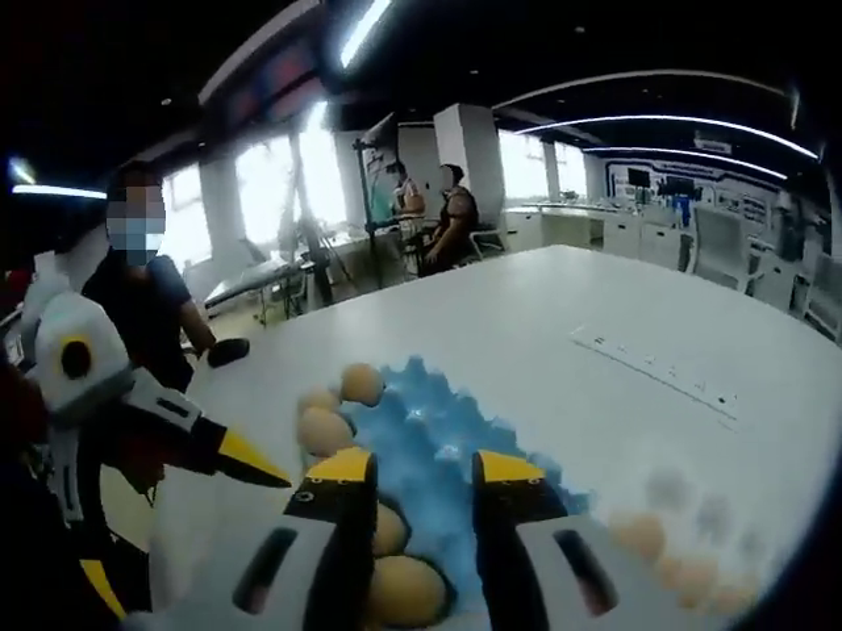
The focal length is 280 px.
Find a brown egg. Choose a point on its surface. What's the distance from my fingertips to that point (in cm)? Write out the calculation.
Where the fingertips would meet: pixel (448, 438), depth ~ 12.8 cm
Brown egg: pixel (361, 380), depth ~ 25.4 cm
Ahead = object depth - fingertip depth = 25.4 - 12.8 = 12.6 cm
Right of the fingertips ~ -7.2 cm
Down from the fingertips ~ -0.3 cm
Distance = sqrt(ahead**2 + right**2 + down**2) = sqrt(12.6**2 + (-7.2)**2 + (-0.3)**2) = 14.5 cm
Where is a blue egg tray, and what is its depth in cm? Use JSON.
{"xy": [425, 430], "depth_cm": 20.4}
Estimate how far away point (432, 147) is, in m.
4.331
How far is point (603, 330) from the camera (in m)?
0.358
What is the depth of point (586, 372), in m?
0.282
